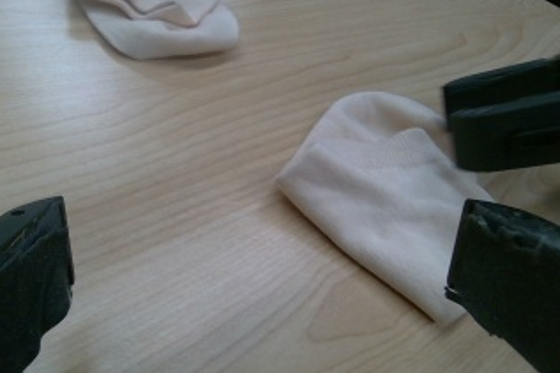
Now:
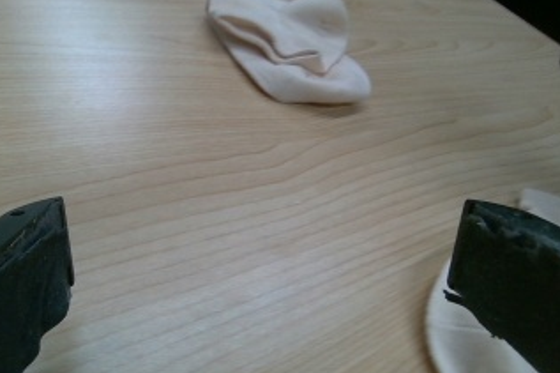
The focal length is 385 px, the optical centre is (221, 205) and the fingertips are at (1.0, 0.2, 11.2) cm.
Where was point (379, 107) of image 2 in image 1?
[256, 52]
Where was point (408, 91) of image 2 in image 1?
[297, 33]
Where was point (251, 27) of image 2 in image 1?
out of view
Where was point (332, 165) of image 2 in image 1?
[187, 116]
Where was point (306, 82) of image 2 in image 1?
[159, 34]
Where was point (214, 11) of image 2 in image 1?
out of view
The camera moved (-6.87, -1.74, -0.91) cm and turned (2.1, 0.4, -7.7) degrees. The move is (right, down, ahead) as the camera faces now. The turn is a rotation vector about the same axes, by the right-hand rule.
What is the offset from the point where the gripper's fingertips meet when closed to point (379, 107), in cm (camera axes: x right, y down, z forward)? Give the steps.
In image 1: (256, 52)
Lens distortion: small
With the camera's turn undone = (256, 52) rotated by (-2.1, -0.4, 7.7) degrees = (272, 74)
Disparity in x = 272 − 379 = -107 px
Pixels from centre = 272 − 221 = 51 px
Depth = (focal length × move right − pixels from centre × move ahead) ÷ disparity = (385 × (-6.87) − 51 × (-0.91)) ÷ (-107) = (-2644.95 − (-46.41)) ÷ (-107) = -2598.54 ÷ (-107) = 24.3 cm
Right of the camera = (x − centre x) × depth ÷ focal length = (379 − 221) × 24.3 ÷ 385 = 10.0 cm
Down from the camera = (y − centre y) × depth ÷ focal length = (107 − 205) × 24.3 ÷ 385 = -6.2 cm
Offset = (right, down, depth) − fingertips = (10.0, -6.2, 24.3) − (1.0, 0.2, 11.2) = (9.0, -6.4, 13.1) cm
Between the fingers? no
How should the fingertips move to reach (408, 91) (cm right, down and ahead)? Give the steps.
In image 1: (297, 33)
Lens distortion: small
With the camera's turn undone = (297, 33) rotated by (-2.1, -0.4, 7.7) degrees = (314, 61)
Disparity in x = 314 − 408 = -94 px
Pixels from centre = 314 − 221 = 93 px
Depth = (focal length × move right − pixels from centre × move ahead) ÷ disparity = (385 × (-6.87) − 93 × (-0.91)) ÷ (-94) = (-2644.95 − (-84.63)) ÷ (-94) = -2560.32 ÷ (-94) = 27.2 cm
Right of the camera ≈ 13.4 cm
Down from the camera ≈ -8.1 cm
Offset = (right, down, depth) − fingertips = (13.4, -8.1, 27.2) − (1.0, 0.2, 11.2) = (12.4, -8.3, 16.0) cm
Between the fingers? no
